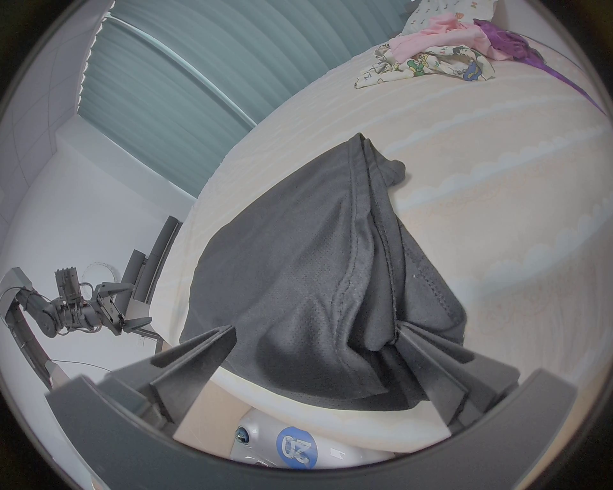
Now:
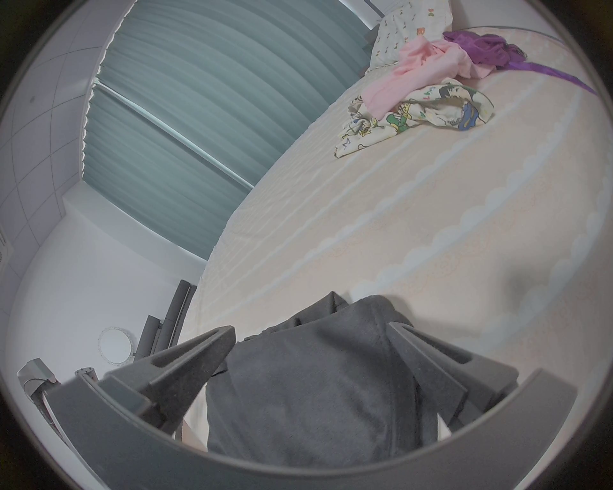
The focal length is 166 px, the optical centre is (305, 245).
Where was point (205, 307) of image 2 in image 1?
[197, 224]
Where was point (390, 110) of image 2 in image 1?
[411, 57]
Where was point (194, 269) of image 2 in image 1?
[184, 206]
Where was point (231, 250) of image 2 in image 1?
[231, 172]
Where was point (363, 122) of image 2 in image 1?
[386, 65]
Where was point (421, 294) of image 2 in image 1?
[420, 150]
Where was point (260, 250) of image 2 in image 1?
[267, 159]
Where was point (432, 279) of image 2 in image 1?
[429, 143]
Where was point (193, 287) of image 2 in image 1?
[181, 223]
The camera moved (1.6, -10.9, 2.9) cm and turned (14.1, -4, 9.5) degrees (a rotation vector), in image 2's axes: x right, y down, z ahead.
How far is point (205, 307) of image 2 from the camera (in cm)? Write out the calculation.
Match in image 1: (197, 224)
Lens distortion: too large to triangulate
Depth by eye ~ 54.7 cm
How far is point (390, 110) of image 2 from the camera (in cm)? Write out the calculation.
Match in image 1: (411, 57)
Lens distortion: too large to triangulate
Depth by eye ~ 20.1 cm
